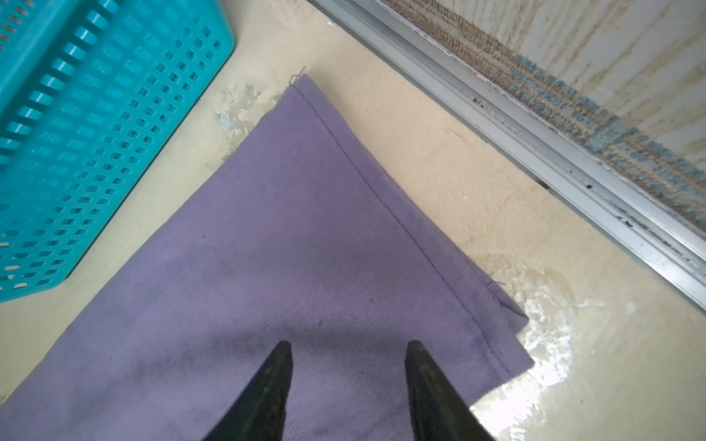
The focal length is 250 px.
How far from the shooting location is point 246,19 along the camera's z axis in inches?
9.15

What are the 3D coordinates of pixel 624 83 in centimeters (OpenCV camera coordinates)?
(15.7, -7.2, 14.1)

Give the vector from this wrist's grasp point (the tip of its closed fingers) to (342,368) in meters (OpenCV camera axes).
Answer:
(-0.004, 0.035, 0.058)

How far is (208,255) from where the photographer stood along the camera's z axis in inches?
7.81

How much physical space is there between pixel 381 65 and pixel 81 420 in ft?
1.179

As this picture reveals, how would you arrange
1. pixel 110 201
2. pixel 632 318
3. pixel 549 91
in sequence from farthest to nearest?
pixel 110 201 → pixel 549 91 → pixel 632 318

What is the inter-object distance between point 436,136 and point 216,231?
0.593 feet

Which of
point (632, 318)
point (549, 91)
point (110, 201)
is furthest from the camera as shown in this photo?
point (110, 201)

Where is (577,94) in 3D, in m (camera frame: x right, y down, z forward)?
(0.155, -0.078, 0.167)

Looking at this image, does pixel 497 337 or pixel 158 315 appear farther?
pixel 158 315

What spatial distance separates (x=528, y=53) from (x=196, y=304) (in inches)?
11.70

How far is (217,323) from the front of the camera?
0.605 feet

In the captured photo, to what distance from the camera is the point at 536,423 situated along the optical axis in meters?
0.132

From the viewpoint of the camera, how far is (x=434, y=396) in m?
0.068

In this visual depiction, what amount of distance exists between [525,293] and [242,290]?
7.33 inches

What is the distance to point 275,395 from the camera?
7.6cm

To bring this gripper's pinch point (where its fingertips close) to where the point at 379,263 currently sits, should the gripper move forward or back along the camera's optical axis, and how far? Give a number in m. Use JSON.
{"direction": "forward", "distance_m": 0.066}

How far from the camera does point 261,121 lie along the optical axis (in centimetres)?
19.7

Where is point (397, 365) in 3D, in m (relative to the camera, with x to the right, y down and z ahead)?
(0.029, 0.082, 0.149)

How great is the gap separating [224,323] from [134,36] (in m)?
0.189

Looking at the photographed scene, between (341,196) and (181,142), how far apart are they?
0.167m

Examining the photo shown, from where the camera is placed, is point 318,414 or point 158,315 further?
point 158,315

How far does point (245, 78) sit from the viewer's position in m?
0.222

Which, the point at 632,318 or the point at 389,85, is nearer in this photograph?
the point at 632,318

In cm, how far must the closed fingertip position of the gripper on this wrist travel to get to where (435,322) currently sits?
7.3

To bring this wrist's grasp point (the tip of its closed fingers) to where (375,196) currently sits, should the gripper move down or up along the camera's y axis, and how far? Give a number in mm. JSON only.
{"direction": "up", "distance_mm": 65}

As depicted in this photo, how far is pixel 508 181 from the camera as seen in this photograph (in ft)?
0.509
